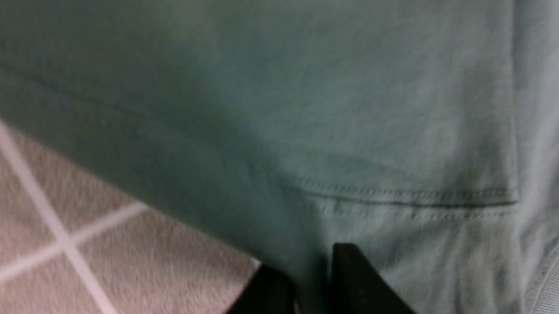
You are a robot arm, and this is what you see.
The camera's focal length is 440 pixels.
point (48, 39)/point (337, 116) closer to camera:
point (48, 39)
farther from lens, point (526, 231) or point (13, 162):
point (526, 231)
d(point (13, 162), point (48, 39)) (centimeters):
2.8
